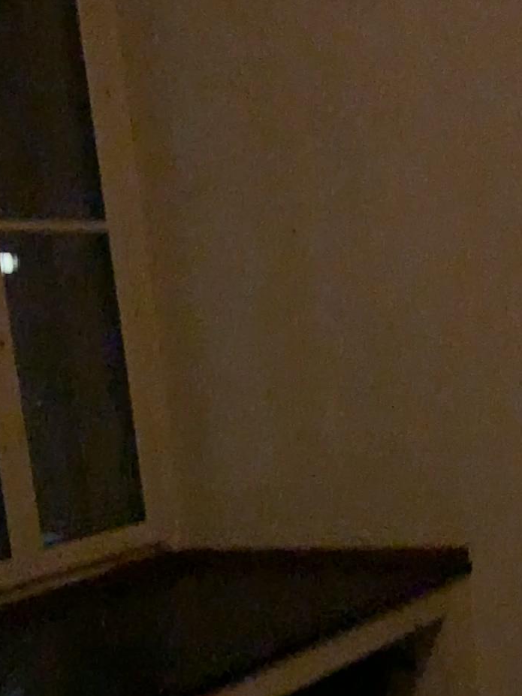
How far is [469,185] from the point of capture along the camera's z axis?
3.41 meters

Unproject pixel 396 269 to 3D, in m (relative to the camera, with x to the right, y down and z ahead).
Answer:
(0.40, -0.23, 3.55)

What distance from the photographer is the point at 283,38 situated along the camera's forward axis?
12.1ft

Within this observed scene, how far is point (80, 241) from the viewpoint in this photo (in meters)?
4.01

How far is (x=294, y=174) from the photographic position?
3708 millimetres

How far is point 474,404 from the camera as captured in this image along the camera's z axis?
11.3 feet

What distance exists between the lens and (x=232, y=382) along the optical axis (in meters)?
3.88

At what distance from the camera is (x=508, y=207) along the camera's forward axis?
3349 millimetres

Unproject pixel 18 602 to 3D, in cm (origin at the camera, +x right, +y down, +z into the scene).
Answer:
(-70, 73, 345)

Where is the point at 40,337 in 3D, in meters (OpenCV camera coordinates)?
(-0.75, -0.03, 4.19)

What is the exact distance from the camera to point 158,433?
395 centimetres

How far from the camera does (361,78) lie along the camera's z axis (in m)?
3.56
